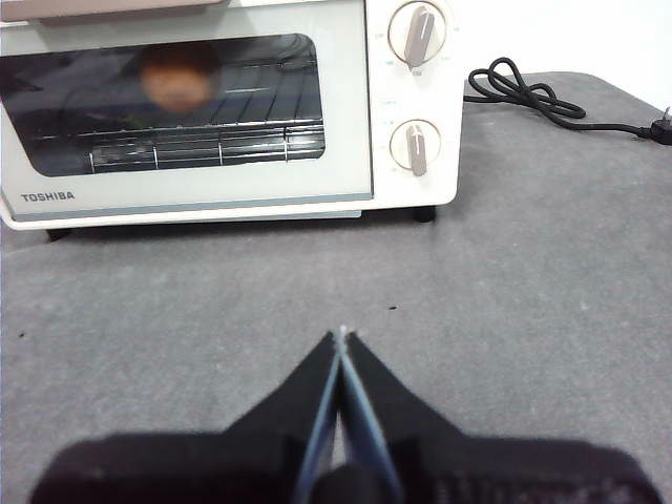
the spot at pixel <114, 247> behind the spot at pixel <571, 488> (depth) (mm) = 342
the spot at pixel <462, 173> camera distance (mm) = 475
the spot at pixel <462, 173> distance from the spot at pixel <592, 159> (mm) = 137
